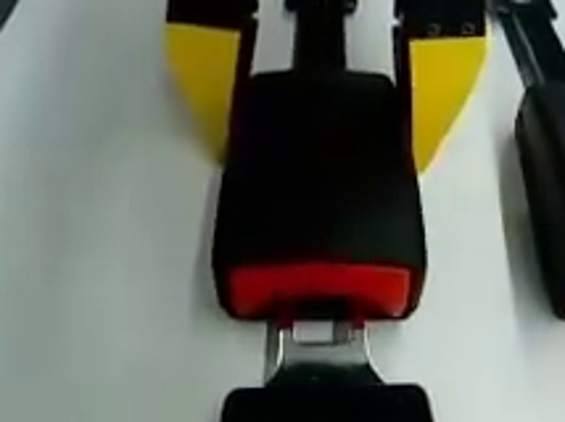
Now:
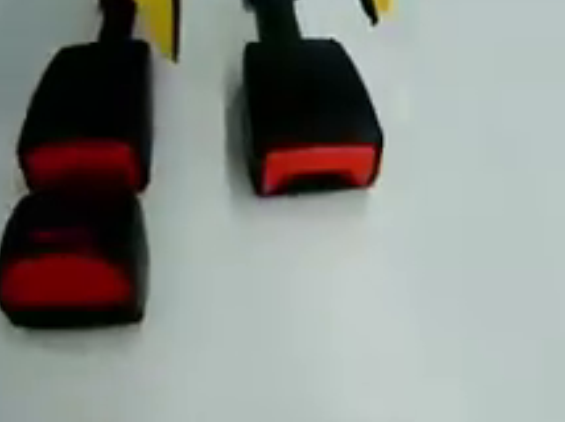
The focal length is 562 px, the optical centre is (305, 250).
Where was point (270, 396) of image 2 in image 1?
out of view
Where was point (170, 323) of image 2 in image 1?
out of view
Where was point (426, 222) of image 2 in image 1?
out of view
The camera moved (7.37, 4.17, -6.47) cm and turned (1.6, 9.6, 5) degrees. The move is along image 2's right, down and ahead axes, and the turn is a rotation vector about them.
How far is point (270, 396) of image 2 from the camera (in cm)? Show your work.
Same point in image 1: out of view, so can't triangulate
Estimated depth ~ 18.2 cm
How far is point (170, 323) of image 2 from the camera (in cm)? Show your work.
Same point in image 1: out of view, so can't triangulate
Estimated depth ~ 19.1 cm
